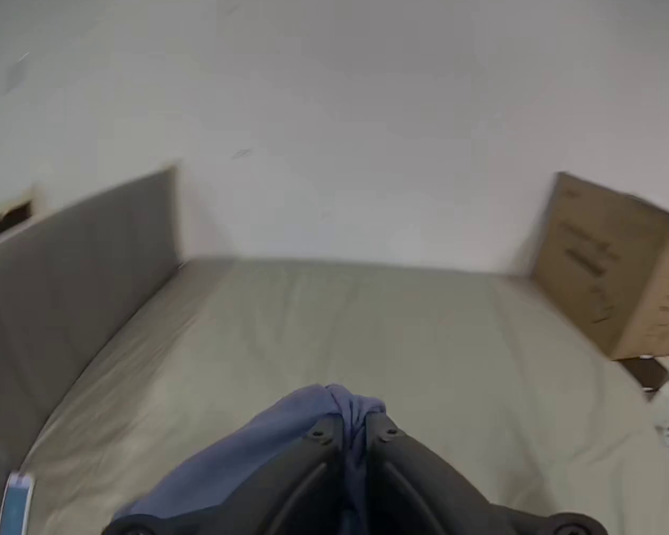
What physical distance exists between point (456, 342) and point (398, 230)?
0.53m

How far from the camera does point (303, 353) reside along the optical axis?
69.0 centimetres

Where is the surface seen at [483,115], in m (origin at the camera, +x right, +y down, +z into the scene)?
(0.532, -0.571, 0.937)

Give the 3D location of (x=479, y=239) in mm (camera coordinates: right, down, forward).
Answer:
(588, -124, 1143)

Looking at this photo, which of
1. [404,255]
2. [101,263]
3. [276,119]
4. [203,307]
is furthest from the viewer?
[404,255]

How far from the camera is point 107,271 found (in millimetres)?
652

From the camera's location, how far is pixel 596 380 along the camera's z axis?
23.07 inches

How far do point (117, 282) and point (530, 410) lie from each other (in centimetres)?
108.4

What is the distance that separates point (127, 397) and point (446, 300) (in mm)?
949

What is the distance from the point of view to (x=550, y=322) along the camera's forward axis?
85.7cm

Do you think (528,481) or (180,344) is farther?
(180,344)

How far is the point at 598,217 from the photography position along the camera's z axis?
787 millimetres

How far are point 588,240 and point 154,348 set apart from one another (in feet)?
4.65

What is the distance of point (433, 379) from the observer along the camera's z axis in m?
0.62

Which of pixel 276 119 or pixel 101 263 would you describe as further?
pixel 276 119

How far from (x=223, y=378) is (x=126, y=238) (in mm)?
503

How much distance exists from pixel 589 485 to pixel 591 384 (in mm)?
349

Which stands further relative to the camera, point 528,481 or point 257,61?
point 257,61

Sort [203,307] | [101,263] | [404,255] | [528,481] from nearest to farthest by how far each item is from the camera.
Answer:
[528,481]
[101,263]
[203,307]
[404,255]

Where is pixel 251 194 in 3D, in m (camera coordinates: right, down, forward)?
(-0.311, -0.275, 1.092)

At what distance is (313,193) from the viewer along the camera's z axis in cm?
108.9

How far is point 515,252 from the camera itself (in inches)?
45.79

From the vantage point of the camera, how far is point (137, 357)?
62.4cm
